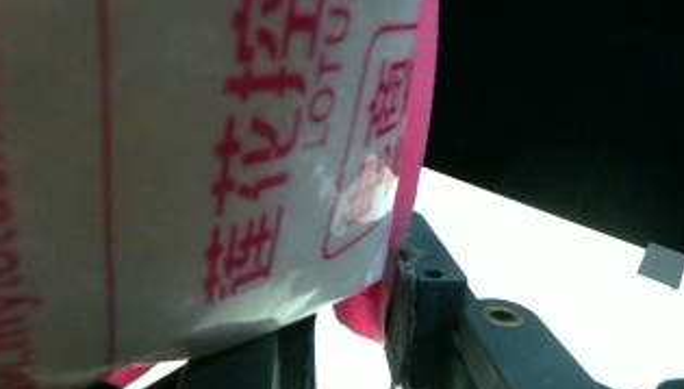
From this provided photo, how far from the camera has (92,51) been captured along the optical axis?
3.4 centimetres

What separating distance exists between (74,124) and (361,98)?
0.031 m

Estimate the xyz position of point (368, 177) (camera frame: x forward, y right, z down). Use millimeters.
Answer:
(64, 3, -2)

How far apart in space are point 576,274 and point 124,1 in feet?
0.926

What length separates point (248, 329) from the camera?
6.3 centimetres

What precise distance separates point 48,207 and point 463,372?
0.064m

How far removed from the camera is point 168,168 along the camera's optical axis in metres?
0.042

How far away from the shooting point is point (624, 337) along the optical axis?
22.7 cm

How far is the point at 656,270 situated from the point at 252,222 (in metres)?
0.300

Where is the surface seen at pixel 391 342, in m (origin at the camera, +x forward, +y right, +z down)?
(0.086, 0.009, 0.027)

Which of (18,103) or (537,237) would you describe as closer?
(18,103)

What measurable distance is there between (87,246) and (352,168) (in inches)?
1.28

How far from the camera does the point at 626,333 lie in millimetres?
230

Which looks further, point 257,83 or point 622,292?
point 622,292

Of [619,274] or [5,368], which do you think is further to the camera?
[619,274]

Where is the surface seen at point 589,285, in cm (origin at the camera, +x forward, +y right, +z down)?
(26.1, 13.2, 4.9)

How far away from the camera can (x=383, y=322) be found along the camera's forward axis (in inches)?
3.49

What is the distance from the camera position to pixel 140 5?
3.5cm

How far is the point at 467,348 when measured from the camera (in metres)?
0.072

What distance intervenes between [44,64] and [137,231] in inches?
0.67

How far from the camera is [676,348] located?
0.739 ft
